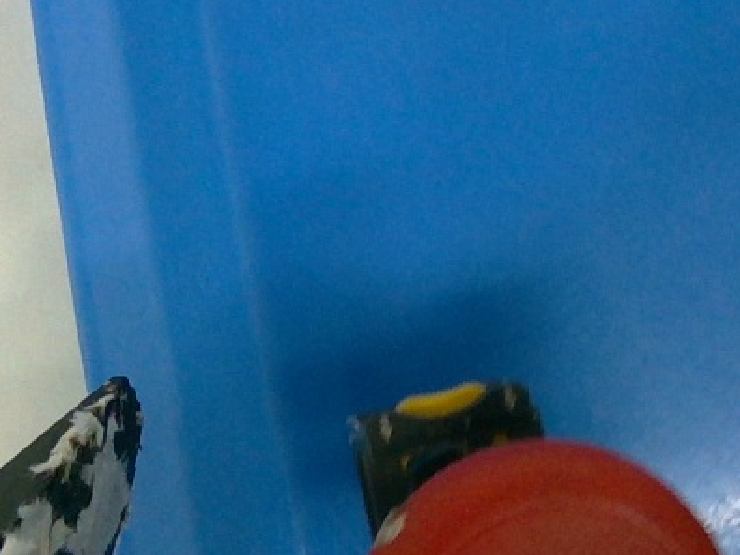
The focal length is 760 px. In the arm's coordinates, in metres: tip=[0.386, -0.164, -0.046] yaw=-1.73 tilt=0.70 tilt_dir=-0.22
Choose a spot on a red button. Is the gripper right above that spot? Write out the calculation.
Red button: pixel (544, 550)
Spot straight below the gripper: (457, 407)
Gap right in the picture ≈ 0.004 m
Gap up in the picture ≈ -0.011 m
Picture right, in the arm's axes = (cos(yaw), sin(yaw)) = (cos(-1.73), sin(-1.73)) = (-0.159, -0.987)
Picture up, in the arm's axes = (-sin(yaw), cos(yaw)) = (0.987, -0.159)
Move = gap right * picture right + gap up * picture up = 0.004 * (-0.159, -0.987) + (-0.011) * (0.987, -0.159) = (-0.011, -0.002) m
Target = tip + move = (0.386, -0.164) + (-0.011, -0.002) = (0.375, -0.166) m
Length of the move = sqrt((-0.011)^2 + (-0.002)^2) = 0.011 m
Lined up (within 0.02 m)? 0.011 < 0.02, so yes
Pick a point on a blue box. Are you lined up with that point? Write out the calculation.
Blue box: pixel (527, 73)
Spot straight below the gripper: (457, 407)
Gap right in the picture ≈ 0.022 m
Gap up in the picture ≈ 0.062 m
Picture right, in the arm's axes = (cos(yaw), sin(yaw)) = (cos(-1.73), sin(-1.73)) = (-0.159, -0.987)
Picture up, in the arm's axes = (-sin(yaw), cos(yaw)) = (0.987, -0.159)
Move = gap right * picture right + gap up * picture up = 0.022 * (-0.159, -0.987) + 0.062 * (0.987, -0.159) = (0.058, -0.032) m
Target = tip + move = (0.386, -0.164) + (0.058, -0.032) = (0.444, -0.196) m
Length of the move = sqrt(0.058^2 + (-0.032)^2) = 0.066 m
Lined up (within 0.02 m)? 0.066 >= 0.02, so no
